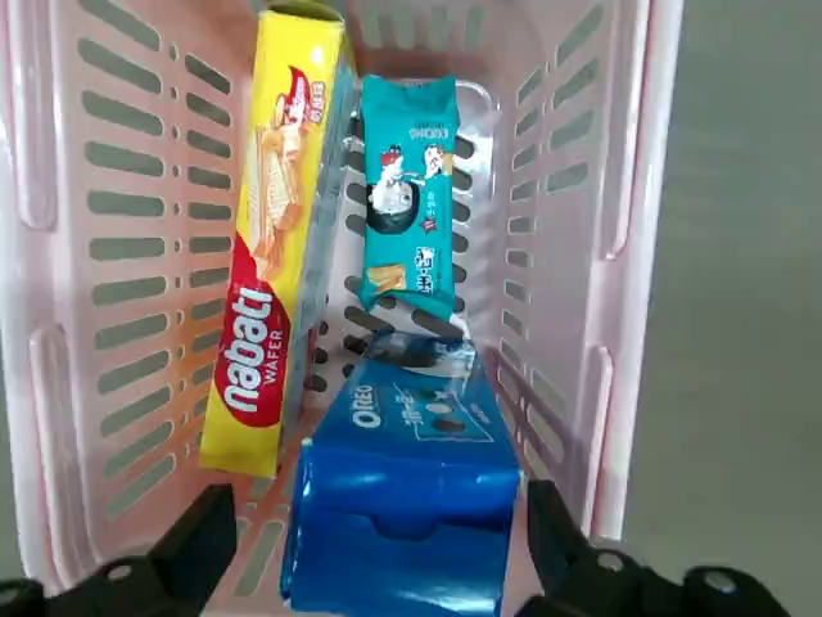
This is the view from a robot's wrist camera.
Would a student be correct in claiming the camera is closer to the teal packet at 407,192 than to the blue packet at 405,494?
no
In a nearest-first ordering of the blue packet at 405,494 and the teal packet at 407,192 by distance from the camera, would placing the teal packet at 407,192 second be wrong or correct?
correct
